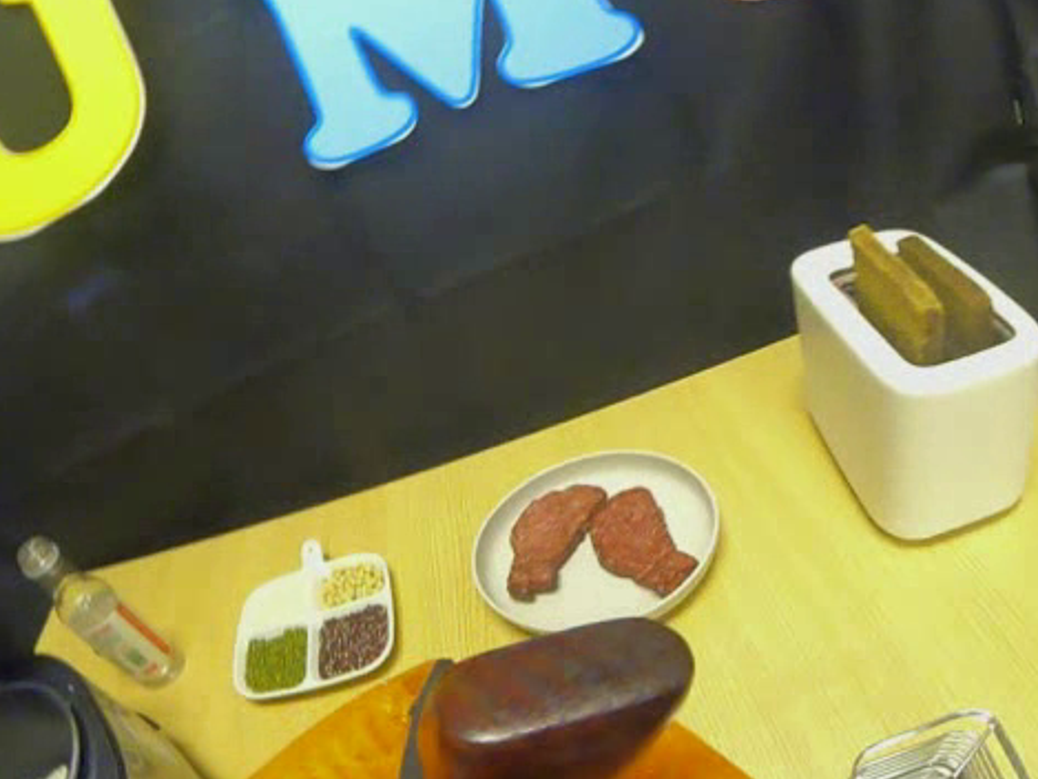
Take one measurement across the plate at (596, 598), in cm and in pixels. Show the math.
True size ≈ 20.5 cm
Opposite edges: (475, 556), (718, 521)
Apparent size = √((718 - 475)² + (556 - 521)²) = 246 px
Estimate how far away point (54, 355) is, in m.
0.695
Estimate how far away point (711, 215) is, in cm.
74.4
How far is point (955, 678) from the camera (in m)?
0.332
